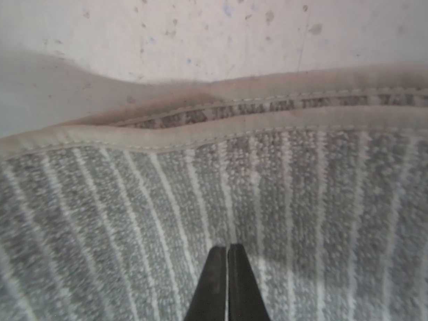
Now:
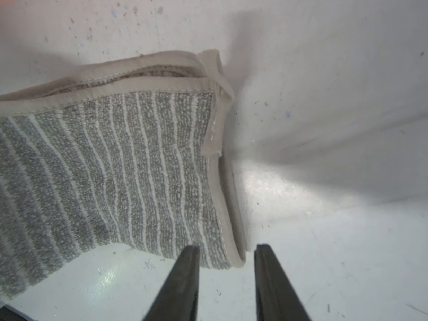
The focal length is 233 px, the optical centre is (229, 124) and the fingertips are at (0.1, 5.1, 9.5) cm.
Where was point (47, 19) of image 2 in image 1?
out of view
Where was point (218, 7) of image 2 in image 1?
[426, 55]
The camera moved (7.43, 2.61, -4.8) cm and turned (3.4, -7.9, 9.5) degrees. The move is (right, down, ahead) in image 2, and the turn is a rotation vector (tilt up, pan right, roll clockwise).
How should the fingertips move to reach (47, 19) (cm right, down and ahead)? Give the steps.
Same point in image 1: out of view, so can't triangulate
Estimated depth ≈ 16.1 cm
Right of the camera ≈ -12.6 cm
Down from the camera ≈ -6.8 cm
From the fingertips = (right, down, depth) - fingertips = (-12.6, -6.8, 16.1) - (0.1, 5.1, 9.5) = (-12.7, -11.9, 6.6) cm
Would the fingertips close on that exact spot? no
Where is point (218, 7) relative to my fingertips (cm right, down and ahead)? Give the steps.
Same point in image 1: (426, 55)
Lens distortion: small
With the camera's turn undone = (426, 55) rotated by (-3.4, 7.9, -9.5) degrees = (468, 24)
Shift in x = 468 - 218 = 250 px
Pixels from centre = 468 - 229 = 239 px
Depth = (focal length * move right - pixels from centre * move ahead) / shift = (233 * 7.43 - 239 * (-4.8)) / 250 = (1731.19 - (-1147.2)) / 250 = 2878.39 / 250 = 11.5 cm
Right of the camera ≈ -0.5 cm
Down from the camera ≈ -5.4 cm
From the fingertips = (right, down, depth) - fingertips = (-0.5, -5.4, 11.5) - (0.1, 5.1, 9.5) = (-0.6, -10.5, 2.0) cm
Would the fingertips close on that exact spot? no
